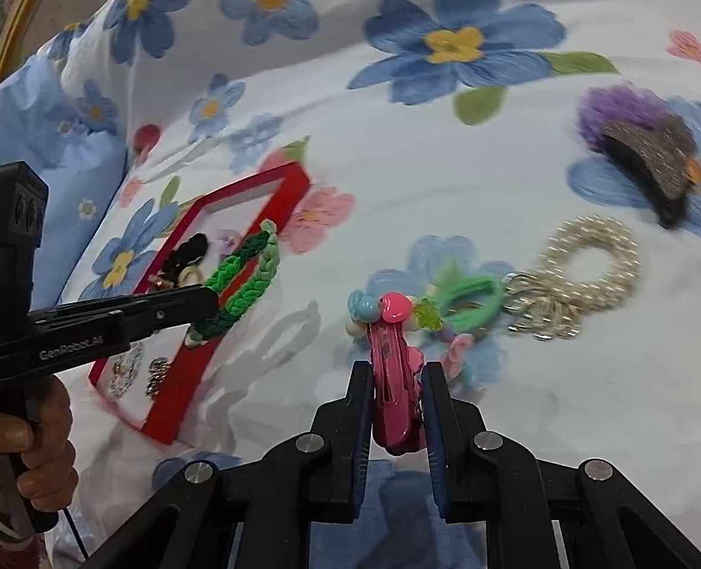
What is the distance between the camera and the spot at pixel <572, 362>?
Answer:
150 millimetres
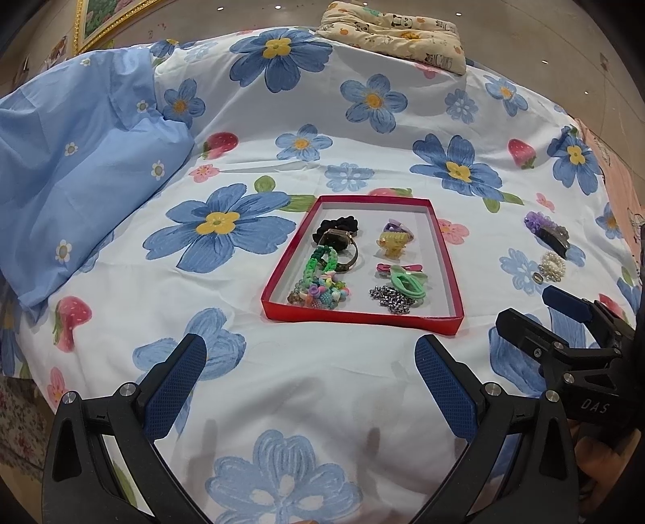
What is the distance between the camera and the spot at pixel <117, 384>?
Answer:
175 millimetres
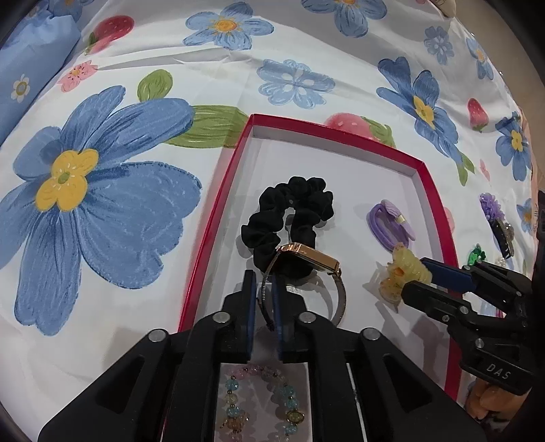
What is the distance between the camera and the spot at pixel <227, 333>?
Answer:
73 millimetres
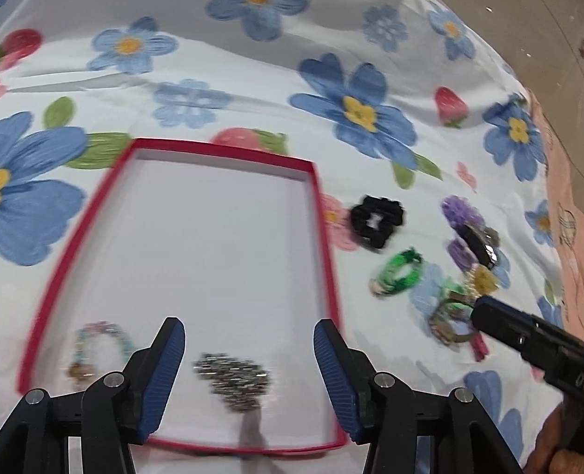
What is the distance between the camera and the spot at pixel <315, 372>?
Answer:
197 millimetres
